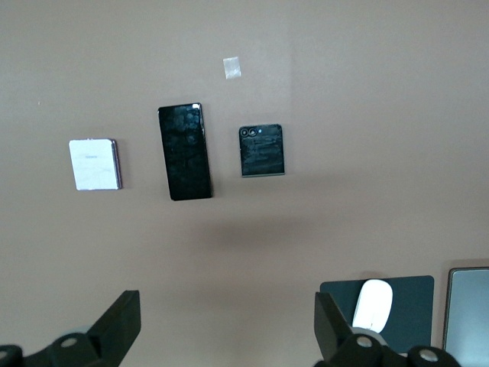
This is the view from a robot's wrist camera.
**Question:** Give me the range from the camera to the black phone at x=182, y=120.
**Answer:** approximately 47.4 centimetres

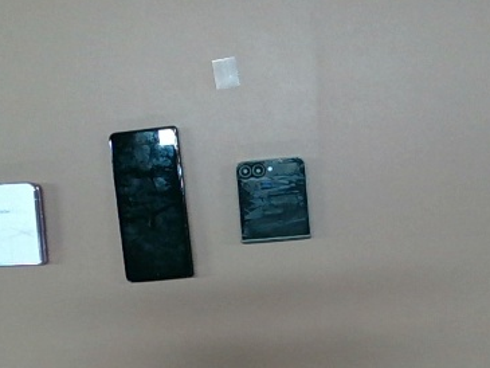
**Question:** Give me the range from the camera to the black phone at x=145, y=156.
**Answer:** approximately 53.1 centimetres

